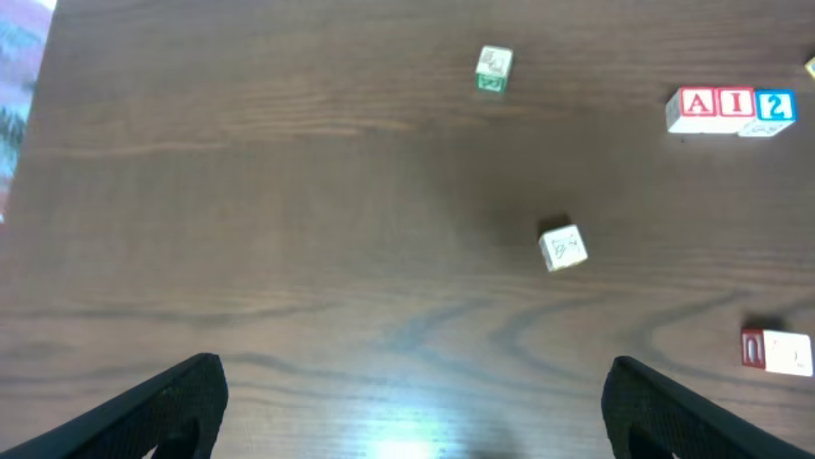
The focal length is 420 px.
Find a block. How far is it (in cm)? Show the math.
Position in the image: (777, 109)
Endpoints: (767, 89), (767, 137)
Size in pixels = 137 − 89 = 48 px
Actual size ≈ 4.2 cm
Depth = focal length × actual size ÷ size in pixels = 420 × 4.2 ÷ 48 = 36.8 cm
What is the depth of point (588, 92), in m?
0.41
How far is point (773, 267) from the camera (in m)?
0.35
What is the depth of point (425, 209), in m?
0.41
